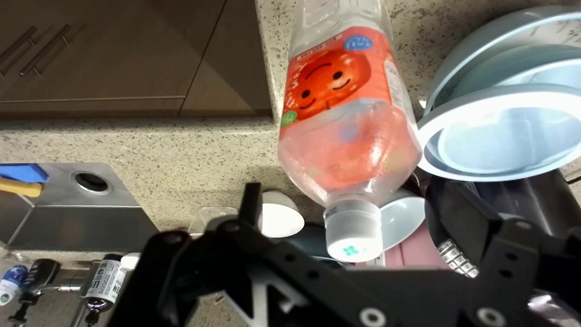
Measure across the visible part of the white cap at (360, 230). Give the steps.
True span ≈ 3.0 cm
Opposite edges: (325, 232), (381, 229)
Apparent span = √((381 − 325)² + (232 − 229)²) = 56 px
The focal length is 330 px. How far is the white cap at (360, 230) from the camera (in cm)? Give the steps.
Distance = focal length × true span / apparent span = 330 × 3.0 / 56 = 17.7 cm
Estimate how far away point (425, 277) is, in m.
0.09
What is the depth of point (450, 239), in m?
0.42
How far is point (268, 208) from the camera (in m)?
0.62
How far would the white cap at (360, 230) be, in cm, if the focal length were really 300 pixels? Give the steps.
Distance = focal length × true span / apparent span = 300 × 3.0 / 56 = 16.1 cm
